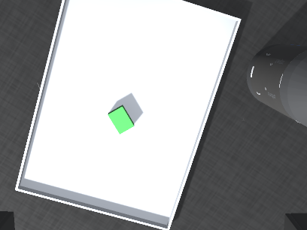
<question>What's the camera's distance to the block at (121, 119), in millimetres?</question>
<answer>Maybe 393 mm.</answer>
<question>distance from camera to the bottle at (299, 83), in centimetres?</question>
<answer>Roughly 28.1 cm.</answer>
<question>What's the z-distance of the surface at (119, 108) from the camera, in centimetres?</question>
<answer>I'd say 39.0 cm.</answer>
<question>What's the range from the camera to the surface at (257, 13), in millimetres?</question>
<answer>It's about 387 mm away.</answer>
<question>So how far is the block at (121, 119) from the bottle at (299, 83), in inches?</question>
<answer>My estimate is 7.3 in.</answer>
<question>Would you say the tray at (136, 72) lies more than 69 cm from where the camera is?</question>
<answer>nope</answer>
